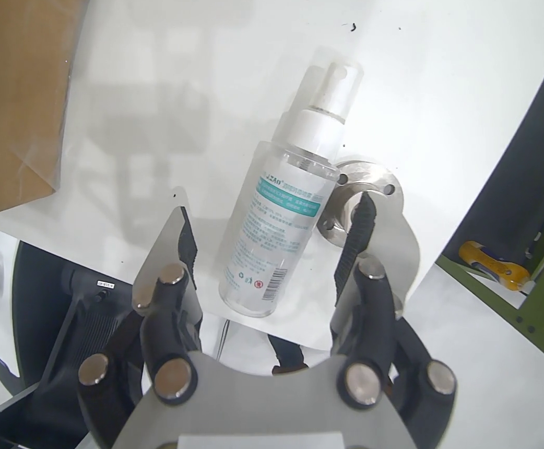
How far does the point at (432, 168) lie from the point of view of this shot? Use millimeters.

Around 156mm.

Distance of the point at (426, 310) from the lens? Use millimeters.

Roughly 917mm.

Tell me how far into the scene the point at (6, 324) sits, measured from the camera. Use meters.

The point at (6, 324) sits about 0.531m away.

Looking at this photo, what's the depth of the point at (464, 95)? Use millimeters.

Roughly 140mm.

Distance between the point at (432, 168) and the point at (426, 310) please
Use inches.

I'd say 37.8in.

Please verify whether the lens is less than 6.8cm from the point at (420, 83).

no

